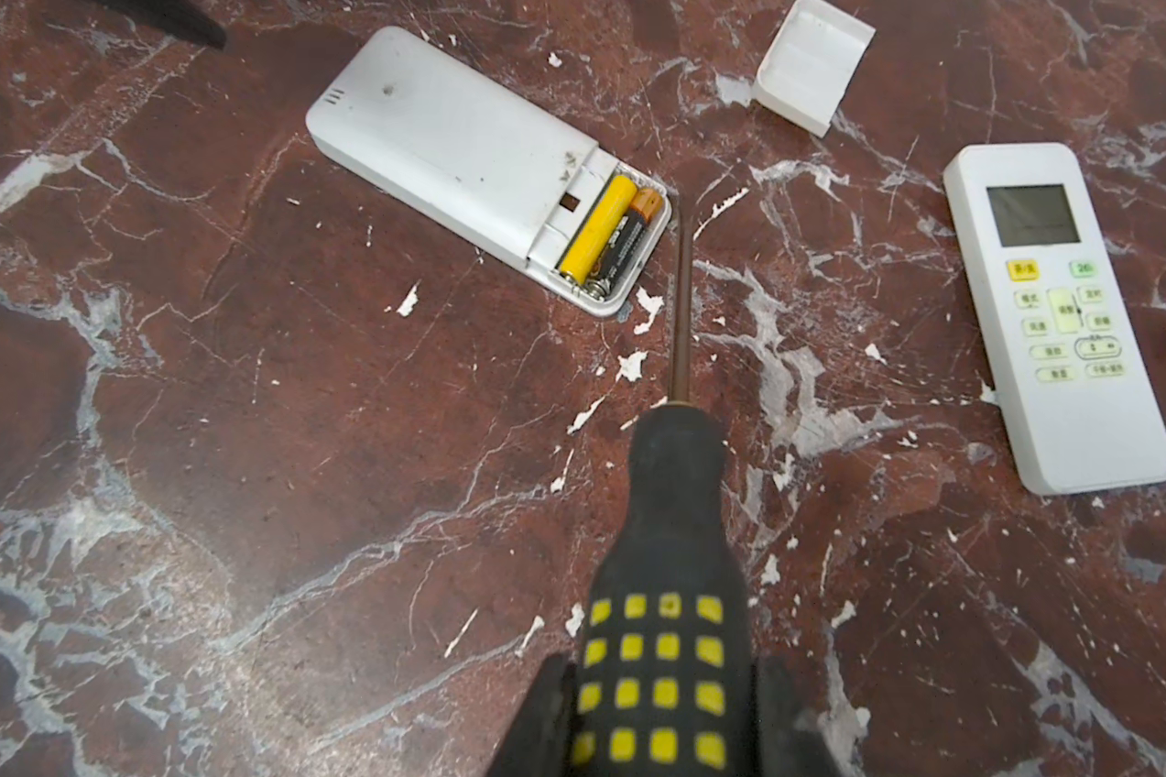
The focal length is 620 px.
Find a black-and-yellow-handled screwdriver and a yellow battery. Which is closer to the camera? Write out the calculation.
Black-and-yellow-handled screwdriver: at (661, 767), depth ≈ 6.4 cm
Yellow battery: at (618, 194), depth ≈ 23.1 cm
Comparison: 6.4 < 23.1
Answer: black-and-yellow-handled screwdriver
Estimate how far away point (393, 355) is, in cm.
21.8
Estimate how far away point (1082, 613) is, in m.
0.223
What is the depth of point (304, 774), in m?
0.181
